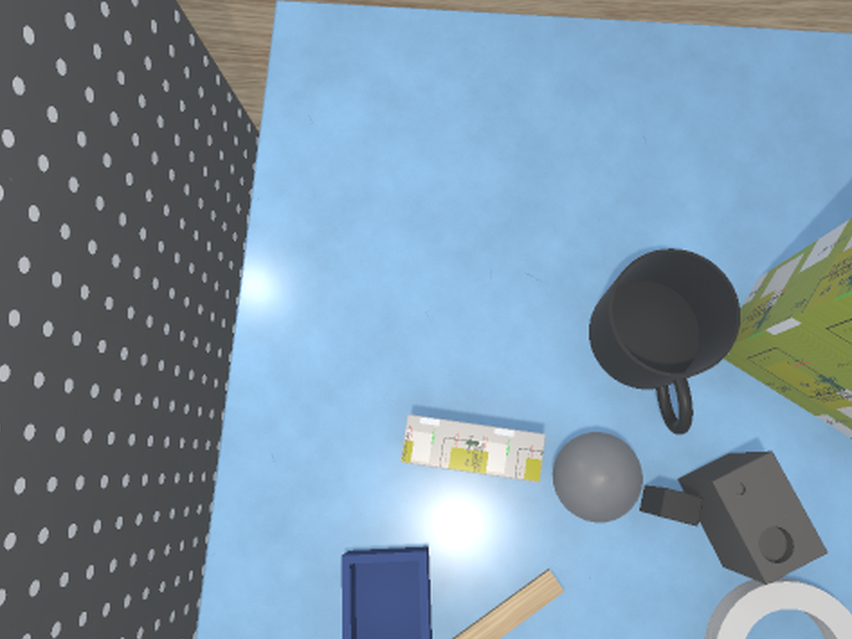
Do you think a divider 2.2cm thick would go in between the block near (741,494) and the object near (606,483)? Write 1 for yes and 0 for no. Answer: 1
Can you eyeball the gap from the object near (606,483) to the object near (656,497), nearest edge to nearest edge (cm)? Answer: 1.1cm
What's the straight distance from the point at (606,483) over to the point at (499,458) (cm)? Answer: 7.6cm
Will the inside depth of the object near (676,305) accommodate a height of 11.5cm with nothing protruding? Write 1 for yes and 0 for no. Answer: 0
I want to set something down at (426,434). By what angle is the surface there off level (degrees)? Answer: 0°
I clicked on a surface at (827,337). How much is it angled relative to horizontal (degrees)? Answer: 90°
